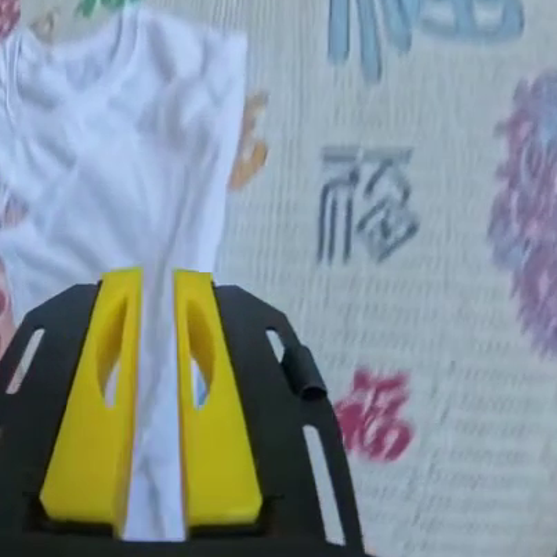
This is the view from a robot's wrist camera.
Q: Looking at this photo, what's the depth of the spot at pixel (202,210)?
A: around 0.246 m
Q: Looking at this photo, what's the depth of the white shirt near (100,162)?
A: around 0.274 m
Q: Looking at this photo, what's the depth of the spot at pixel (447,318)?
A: around 0.204 m
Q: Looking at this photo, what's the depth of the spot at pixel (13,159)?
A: around 0.308 m
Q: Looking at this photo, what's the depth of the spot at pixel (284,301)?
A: around 0.227 m
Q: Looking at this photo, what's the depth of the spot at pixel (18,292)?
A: around 0.279 m
